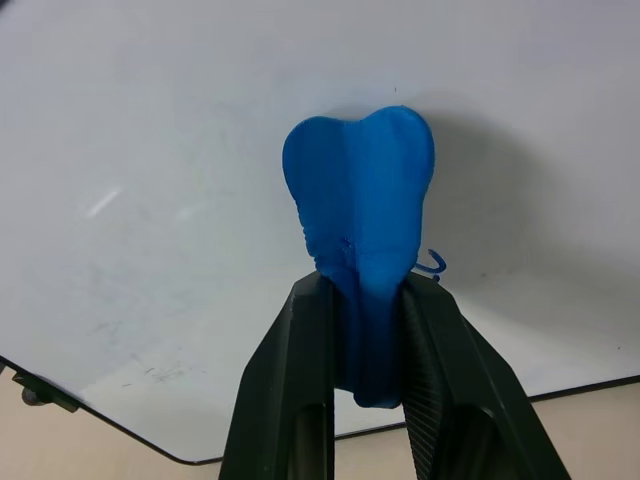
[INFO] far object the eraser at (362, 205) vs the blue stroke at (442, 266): The blue stroke
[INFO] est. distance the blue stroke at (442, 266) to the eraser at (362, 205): 4.3 centimeters
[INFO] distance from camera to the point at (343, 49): 8.4 centimeters
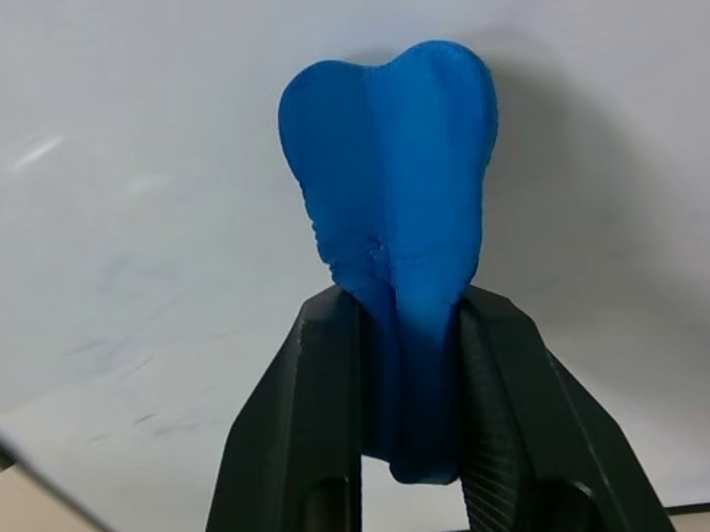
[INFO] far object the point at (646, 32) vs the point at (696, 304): The point at (696, 304)
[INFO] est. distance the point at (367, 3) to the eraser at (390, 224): 3.6 centimeters
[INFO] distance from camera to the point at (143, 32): 9.2 centimeters
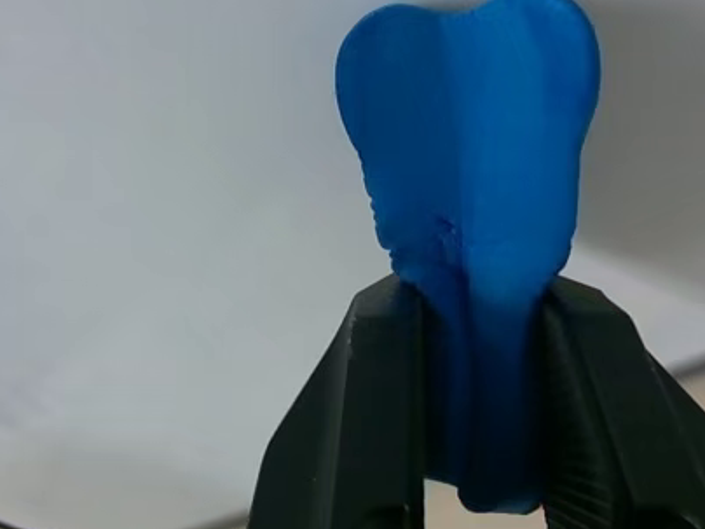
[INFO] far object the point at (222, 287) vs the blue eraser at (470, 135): The point at (222, 287)
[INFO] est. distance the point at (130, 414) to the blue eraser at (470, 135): 12.0 centimeters
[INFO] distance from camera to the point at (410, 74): 8.5 centimeters
